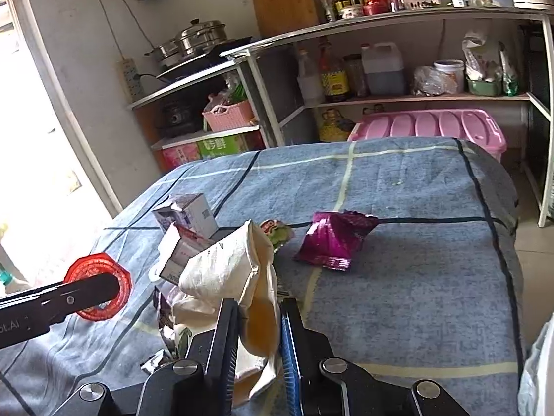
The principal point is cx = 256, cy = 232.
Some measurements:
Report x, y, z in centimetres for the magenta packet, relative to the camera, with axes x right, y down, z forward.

[6.3, 0.3, 24.2]

